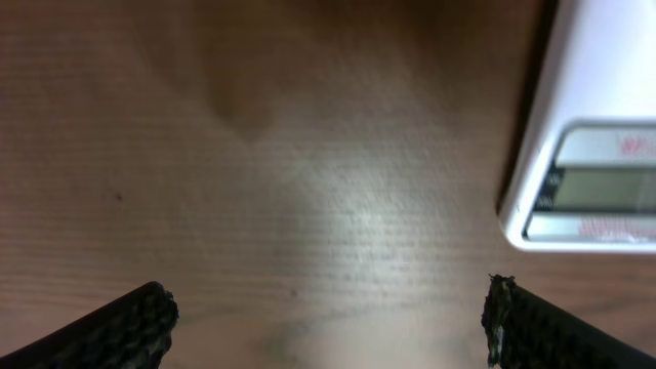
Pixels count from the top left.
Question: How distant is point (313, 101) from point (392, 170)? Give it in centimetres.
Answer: 4.6 cm.

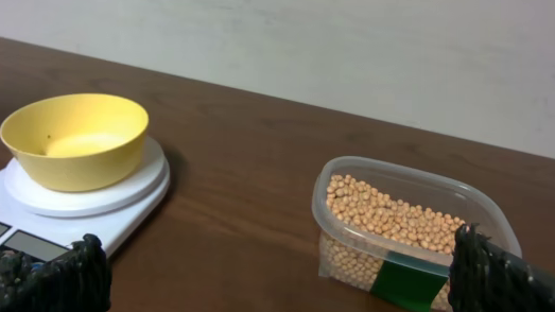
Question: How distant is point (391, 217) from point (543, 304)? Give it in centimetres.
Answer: 23.4 cm.

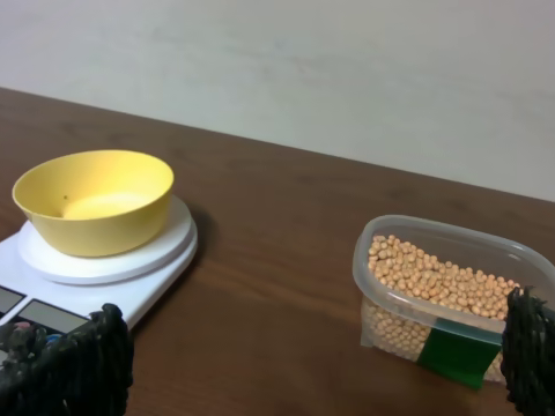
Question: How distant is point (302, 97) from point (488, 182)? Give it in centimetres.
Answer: 31.4 cm.

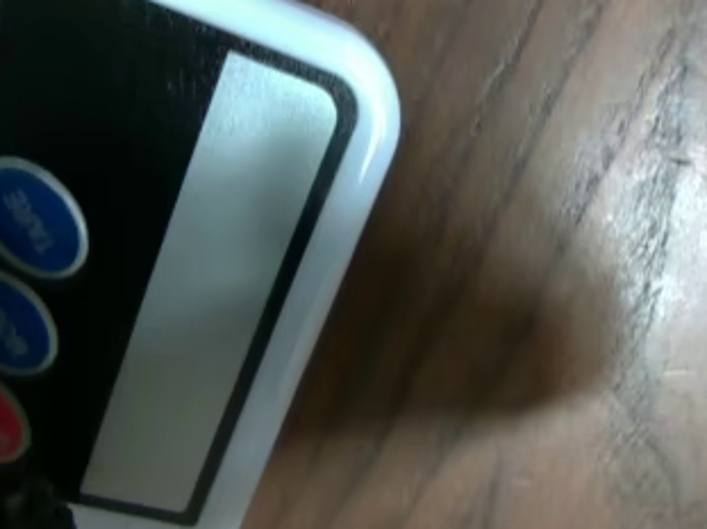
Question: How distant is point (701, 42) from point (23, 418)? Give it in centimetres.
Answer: 10.7 cm.

